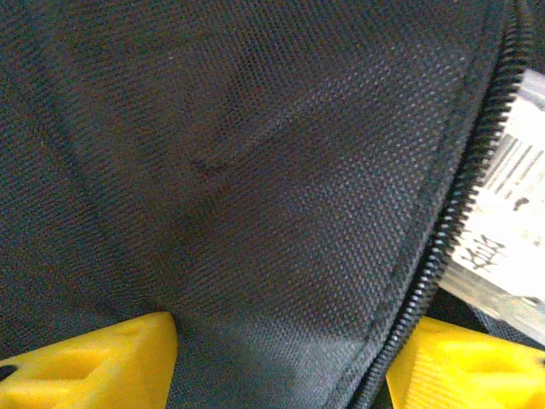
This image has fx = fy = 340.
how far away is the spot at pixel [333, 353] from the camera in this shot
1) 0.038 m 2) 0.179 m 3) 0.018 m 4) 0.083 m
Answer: 4) 0.083 m
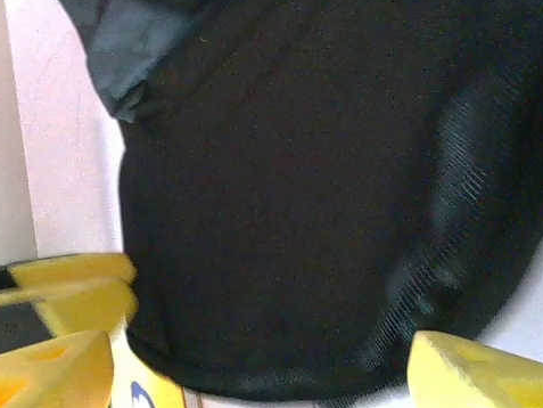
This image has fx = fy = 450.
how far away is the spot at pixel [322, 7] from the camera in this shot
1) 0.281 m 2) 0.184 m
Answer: 2) 0.184 m
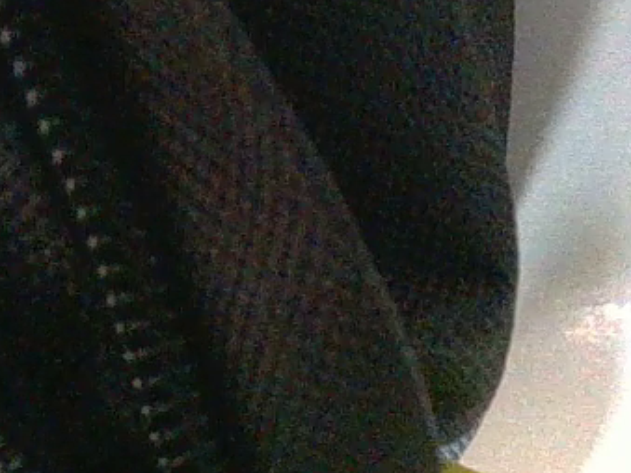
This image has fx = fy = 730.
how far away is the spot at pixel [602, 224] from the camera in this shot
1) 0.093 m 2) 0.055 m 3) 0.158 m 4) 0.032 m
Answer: 1) 0.093 m
